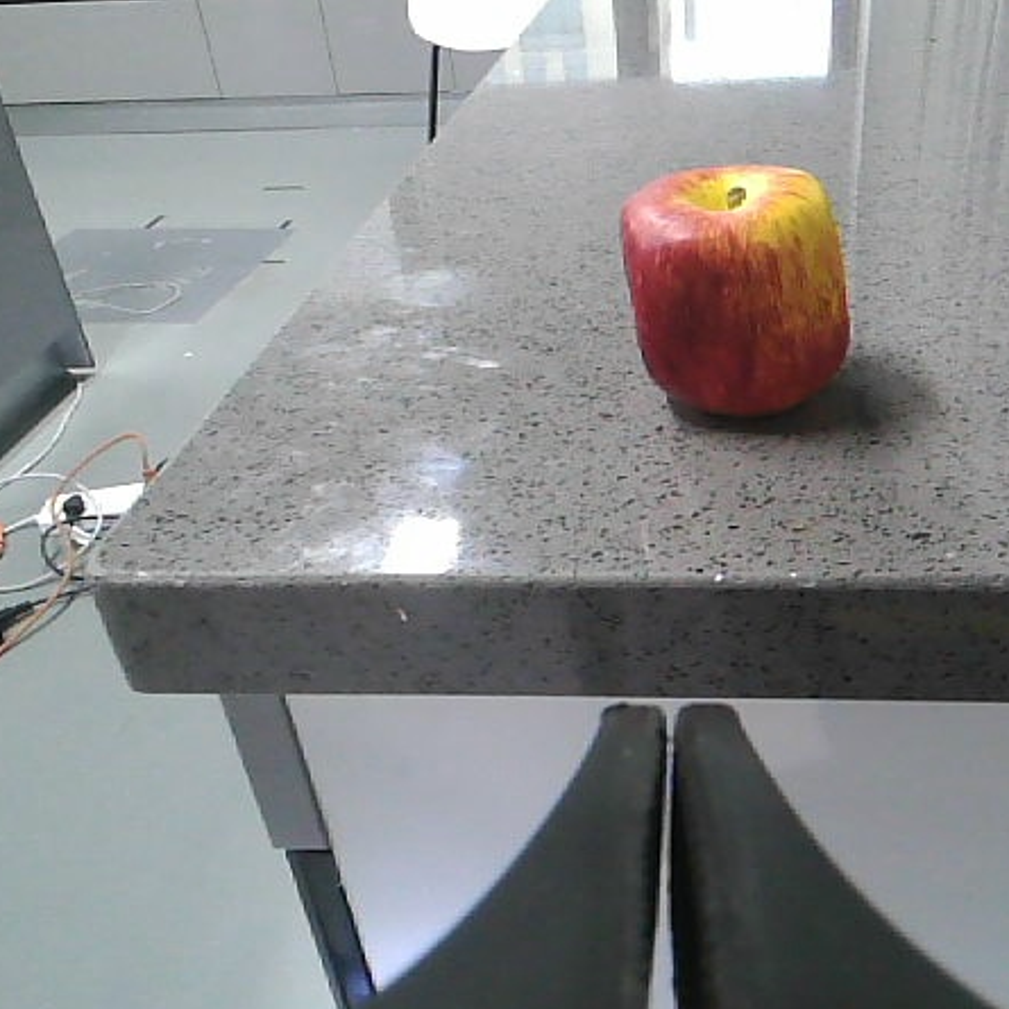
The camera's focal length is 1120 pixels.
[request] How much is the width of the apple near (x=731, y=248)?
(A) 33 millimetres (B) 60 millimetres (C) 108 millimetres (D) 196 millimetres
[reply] B
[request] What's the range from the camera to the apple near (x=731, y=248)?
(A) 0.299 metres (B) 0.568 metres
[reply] A
